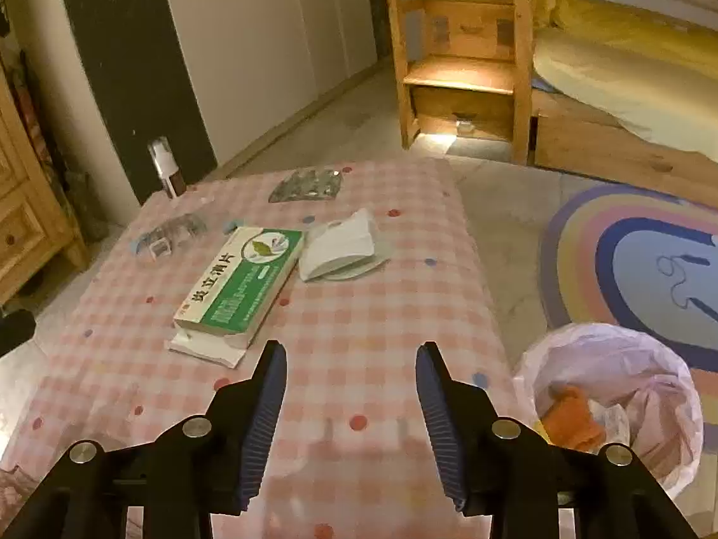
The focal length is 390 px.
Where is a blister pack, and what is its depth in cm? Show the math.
Pixel: (307, 188)
Edges: (275, 186), (341, 183)
Span in pixels = √((341 - 275)² + (186 - 183)²) = 66 px
True span ≈ 8.9 cm
Depth = focal length · true span / span in pixels = 390 · 8.9 / 66 = 52.6 cm
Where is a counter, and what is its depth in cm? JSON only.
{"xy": [345, 334], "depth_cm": 31.7}
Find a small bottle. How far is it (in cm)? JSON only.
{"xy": [167, 172], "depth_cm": 52.1}
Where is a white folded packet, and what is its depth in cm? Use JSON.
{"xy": [345, 245], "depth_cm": 37.2}
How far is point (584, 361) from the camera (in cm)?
46.5
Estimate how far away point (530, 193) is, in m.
1.151
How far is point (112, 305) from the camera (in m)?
0.385
